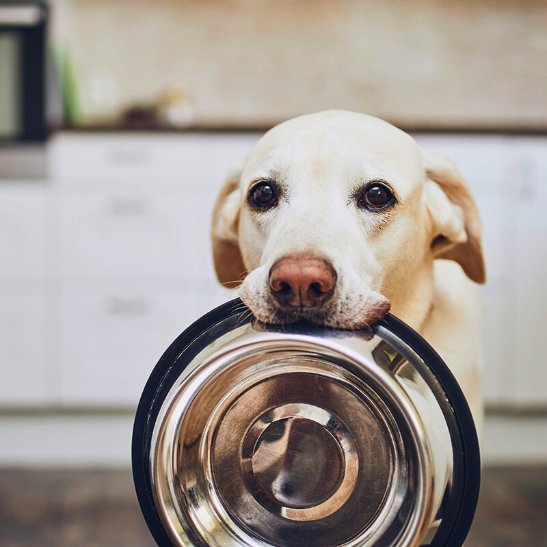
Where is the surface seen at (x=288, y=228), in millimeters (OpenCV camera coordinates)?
(14, -44, 575)

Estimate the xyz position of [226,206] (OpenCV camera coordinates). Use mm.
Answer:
(-64, -93, 803)

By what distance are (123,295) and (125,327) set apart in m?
0.11

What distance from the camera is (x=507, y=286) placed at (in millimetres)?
2062

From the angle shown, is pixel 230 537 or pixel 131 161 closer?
pixel 230 537

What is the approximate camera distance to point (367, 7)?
2.75 meters

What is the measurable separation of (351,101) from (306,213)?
2388 millimetres

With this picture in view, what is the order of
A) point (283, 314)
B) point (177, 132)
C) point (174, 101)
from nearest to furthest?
point (283, 314), point (177, 132), point (174, 101)

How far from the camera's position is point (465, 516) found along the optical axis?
0.39 meters

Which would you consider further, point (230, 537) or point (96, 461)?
point (96, 461)

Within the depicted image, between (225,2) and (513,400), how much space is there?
2136 millimetres

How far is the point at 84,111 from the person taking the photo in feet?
8.89

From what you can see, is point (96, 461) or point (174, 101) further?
point (174, 101)

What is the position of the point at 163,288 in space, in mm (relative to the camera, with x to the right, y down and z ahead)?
(-393, 55, 2078)

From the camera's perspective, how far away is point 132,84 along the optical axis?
2.77 metres

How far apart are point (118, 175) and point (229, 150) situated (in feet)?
1.32

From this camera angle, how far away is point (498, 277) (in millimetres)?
2064

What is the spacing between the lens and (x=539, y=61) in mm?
2744

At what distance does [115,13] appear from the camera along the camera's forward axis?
8.98ft

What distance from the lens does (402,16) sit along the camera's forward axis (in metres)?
2.76

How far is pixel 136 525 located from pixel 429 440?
1.30 meters

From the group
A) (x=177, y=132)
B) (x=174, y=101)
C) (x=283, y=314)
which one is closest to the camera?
(x=283, y=314)

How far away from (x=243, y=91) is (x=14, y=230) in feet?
4.24
